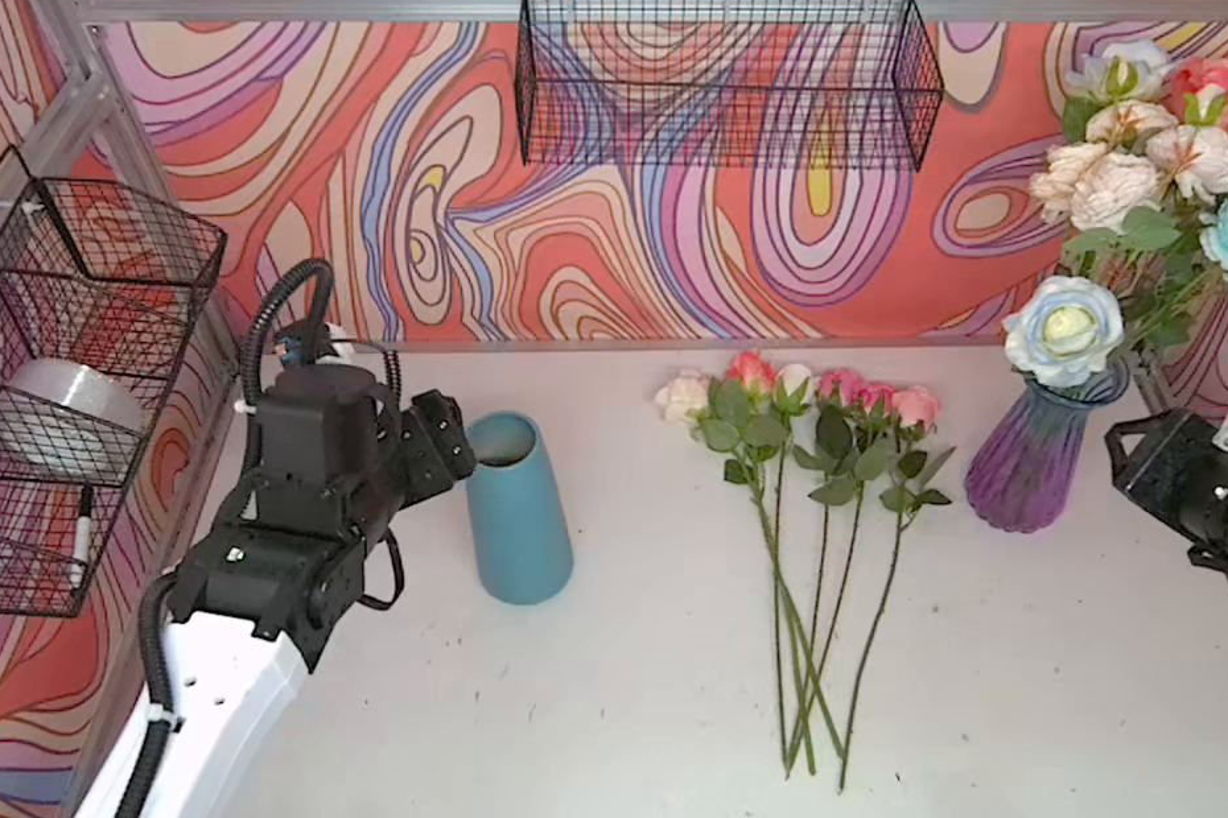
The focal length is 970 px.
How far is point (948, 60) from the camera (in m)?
1.008
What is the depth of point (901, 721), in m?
0.921
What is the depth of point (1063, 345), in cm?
73.1
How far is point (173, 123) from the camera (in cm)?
102.7
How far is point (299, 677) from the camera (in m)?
0.510
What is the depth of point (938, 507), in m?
1.056
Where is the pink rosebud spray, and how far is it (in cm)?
(1215, 90), 77.3 cm
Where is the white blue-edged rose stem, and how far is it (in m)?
(1068, 329), 0.722 m
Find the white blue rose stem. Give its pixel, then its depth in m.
(1129, 71), 0.825 m
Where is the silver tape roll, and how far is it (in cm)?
(64, 412), 70.4 cm
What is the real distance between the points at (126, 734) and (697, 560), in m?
0.642
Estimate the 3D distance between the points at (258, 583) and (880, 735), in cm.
61.9
